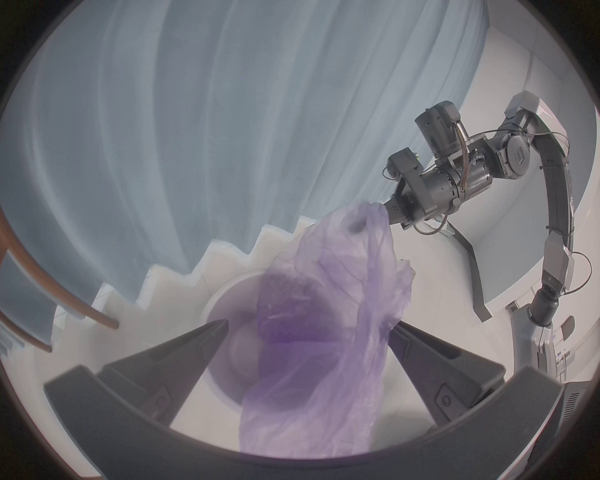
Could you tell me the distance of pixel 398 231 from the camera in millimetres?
993

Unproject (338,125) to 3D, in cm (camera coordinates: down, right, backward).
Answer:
(-30.2, 10.1, -36.6)

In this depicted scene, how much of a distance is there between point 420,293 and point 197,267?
96.2 centimetres

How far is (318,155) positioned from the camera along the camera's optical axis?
0.423 meters

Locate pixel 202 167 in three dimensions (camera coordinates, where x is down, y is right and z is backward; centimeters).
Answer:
(-16.4, -21.9, -31.1)

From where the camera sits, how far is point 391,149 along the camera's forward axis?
0.676 meters

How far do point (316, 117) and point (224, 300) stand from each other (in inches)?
17.76

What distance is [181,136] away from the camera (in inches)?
8.51

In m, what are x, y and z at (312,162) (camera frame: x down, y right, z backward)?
(-0.224, 0.036, -0.437)

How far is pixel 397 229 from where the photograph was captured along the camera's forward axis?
1001 mm

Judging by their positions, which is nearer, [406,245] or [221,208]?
[221,208]

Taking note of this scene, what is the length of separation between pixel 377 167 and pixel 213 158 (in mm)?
716

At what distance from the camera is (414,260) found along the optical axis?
82.7 centimetres

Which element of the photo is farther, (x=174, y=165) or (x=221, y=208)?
(x=221, y=208)

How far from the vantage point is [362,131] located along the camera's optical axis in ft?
1.545

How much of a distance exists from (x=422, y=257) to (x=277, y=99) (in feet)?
3.607

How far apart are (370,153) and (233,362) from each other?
85.4 centimetres

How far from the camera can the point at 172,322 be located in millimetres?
331

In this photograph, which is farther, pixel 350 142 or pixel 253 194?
pixel 350 142

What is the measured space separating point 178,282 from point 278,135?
499mm

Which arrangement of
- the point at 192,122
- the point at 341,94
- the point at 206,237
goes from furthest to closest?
the point at 206,237
the point at 341,94
the point at 192,122

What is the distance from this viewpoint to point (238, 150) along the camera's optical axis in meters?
0.281

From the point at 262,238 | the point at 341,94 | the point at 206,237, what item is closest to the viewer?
the point at 341,94
